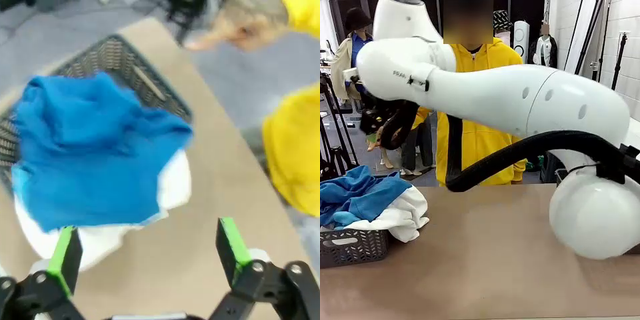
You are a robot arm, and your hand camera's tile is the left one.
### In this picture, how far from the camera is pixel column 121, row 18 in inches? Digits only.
58.6

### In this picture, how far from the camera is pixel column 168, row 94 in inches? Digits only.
16.0

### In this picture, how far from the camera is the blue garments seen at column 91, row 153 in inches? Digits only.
12.0

